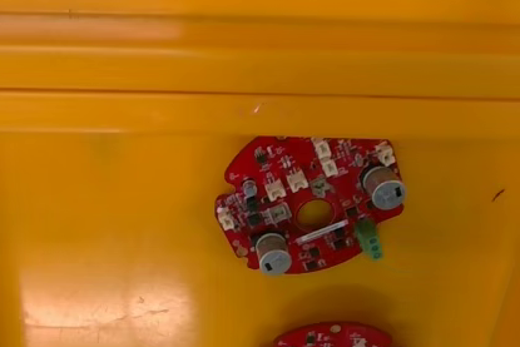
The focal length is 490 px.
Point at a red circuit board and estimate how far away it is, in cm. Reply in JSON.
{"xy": [282, 178], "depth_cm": 23.7}
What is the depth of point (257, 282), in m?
0.27
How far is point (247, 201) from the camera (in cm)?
24.1
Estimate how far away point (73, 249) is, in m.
0.27
